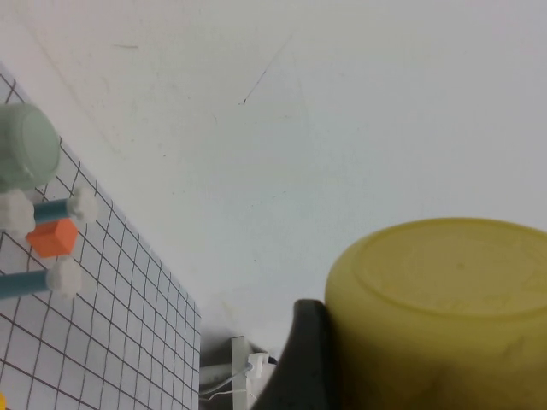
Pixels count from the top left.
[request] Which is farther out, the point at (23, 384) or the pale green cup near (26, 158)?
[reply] the point at (23, 384)
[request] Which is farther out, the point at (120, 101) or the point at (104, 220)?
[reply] the point at (104, 220)
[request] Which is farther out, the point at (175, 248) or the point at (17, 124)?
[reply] the point at (175, 248)
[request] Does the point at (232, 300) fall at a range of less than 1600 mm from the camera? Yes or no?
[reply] yes
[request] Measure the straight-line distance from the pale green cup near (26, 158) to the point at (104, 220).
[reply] ~431 mm
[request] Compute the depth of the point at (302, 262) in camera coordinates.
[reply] ~994 mm
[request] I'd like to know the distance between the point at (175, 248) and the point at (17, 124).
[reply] ~600 mm
